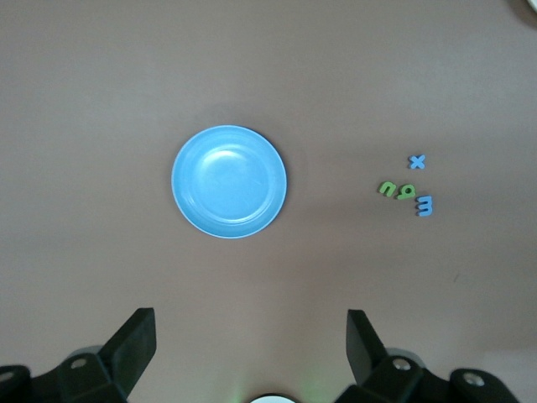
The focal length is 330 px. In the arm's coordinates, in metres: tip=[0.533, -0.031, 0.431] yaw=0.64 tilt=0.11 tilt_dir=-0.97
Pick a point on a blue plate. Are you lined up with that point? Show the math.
Blue plate: pixel (228, 172)
Where the gripper would land: (266, 191)
Gap right in the image: about -0.067 m
Gap up in the image: about 0.036 m
Image right, in the arm's axes = (cos(yaw), sin(yaw)) = (cos(0.64), sin(0.64)) = (0.802, 0.597)
Image up, in the arm's axes = (-sin(yaw), cos(yaw)) = (-0.597, 0.802)
Move = gap right * image right + gap up * image up = -0.067 * (0.802, 0.597) + 0.036 * (-0.597, 0.802) = (-0.075, -0.011) m
New position = tip + move = (0.533, -0.031) + (-0.075, -0.011) = (0.458, -0.042) m
Length of the move = sqrt((-0.075)^2 + (-0.011)^2) = 0.076 m
Lined up (within 0.02 m)? 0.076 >= 0.02, so no
